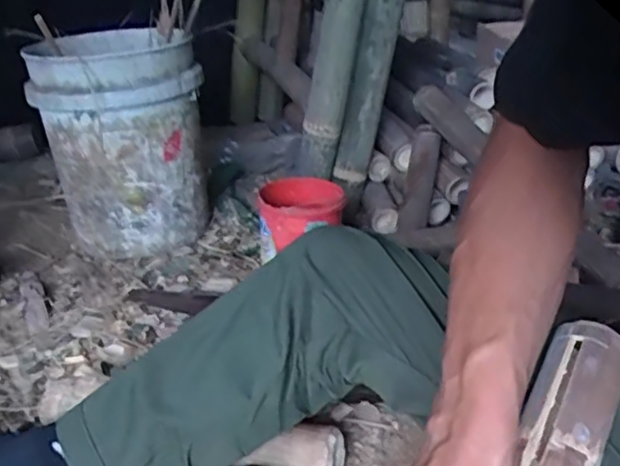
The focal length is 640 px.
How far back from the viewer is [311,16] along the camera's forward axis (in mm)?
1501

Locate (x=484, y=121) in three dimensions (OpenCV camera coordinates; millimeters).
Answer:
(330, -212, 1215)

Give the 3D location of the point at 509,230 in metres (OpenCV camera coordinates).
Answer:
(0.125, -0.001, 0.403)

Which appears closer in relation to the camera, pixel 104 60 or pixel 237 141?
pixel 104 60

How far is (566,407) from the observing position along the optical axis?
1.420 ft

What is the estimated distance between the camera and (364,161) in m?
1.275

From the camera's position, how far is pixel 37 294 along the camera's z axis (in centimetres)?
106.4

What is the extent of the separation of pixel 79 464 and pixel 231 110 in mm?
1295

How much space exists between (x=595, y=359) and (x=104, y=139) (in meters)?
0.890

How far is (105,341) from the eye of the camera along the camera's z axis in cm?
92.1

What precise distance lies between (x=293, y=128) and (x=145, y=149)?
616mm

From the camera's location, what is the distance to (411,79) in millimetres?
1416

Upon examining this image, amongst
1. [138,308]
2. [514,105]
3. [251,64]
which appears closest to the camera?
[514,105]

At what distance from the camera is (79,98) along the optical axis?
105.3 centimetres

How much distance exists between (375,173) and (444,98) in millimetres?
217

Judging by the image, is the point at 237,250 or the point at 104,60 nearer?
the point at 104,60

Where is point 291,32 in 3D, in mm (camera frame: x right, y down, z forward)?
(-41, -456, 1462)

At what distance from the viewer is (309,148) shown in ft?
4.042

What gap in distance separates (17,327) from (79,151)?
0.316 metres

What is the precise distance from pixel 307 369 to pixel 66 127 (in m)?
0.696

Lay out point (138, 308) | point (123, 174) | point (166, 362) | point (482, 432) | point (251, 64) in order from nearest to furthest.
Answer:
point (482, 432), point (166, 362), point (138, 308), point (123, 174), point (251, 64)

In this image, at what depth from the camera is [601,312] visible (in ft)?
1.840

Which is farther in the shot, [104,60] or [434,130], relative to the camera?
[434,130]
